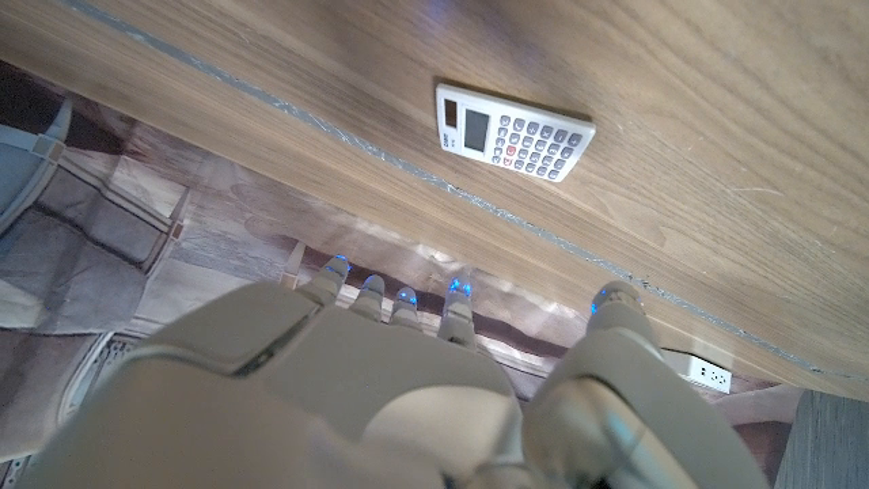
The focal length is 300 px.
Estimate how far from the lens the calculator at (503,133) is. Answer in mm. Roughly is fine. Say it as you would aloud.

One hundred seventy-five millimetres

